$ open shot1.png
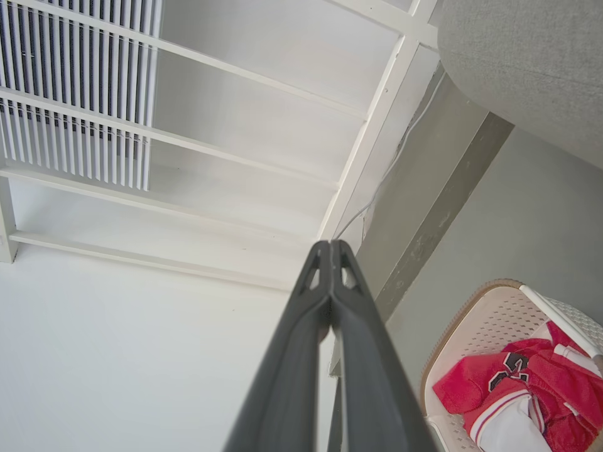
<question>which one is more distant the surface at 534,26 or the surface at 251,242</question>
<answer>the surface at 251,242</answer>
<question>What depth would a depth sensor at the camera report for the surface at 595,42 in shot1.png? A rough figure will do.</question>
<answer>about 6 inches</answer>
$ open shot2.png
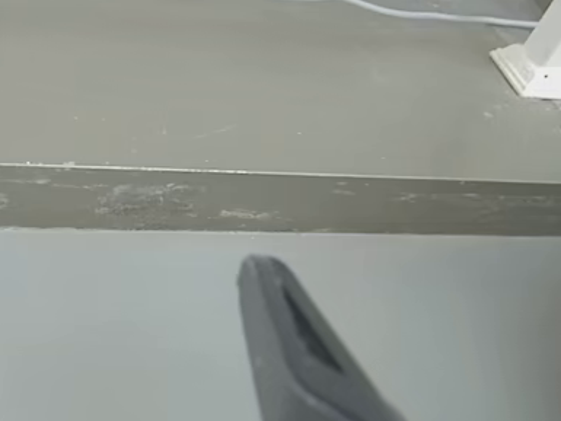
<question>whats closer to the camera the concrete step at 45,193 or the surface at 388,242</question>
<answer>the concrete step at 45,193</answer>
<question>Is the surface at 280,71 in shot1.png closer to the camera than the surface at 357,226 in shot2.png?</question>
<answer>no</answer>
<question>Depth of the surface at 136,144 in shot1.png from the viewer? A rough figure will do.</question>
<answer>about 31 inches</answer>
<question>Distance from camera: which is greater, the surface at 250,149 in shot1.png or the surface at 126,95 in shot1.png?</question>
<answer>the surface at 250,149 in shot1.png</answer>
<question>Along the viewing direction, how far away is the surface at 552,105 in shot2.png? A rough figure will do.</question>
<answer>about 32 inches</answer>
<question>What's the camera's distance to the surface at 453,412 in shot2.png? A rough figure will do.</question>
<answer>about 24 inches</answer>
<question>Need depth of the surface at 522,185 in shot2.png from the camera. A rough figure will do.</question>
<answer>about 28 inches</answer>
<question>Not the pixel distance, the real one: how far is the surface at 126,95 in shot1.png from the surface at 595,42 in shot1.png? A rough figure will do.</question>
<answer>about 32 inches</answer>
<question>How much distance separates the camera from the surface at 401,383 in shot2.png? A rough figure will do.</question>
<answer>about 24 inches</answer>
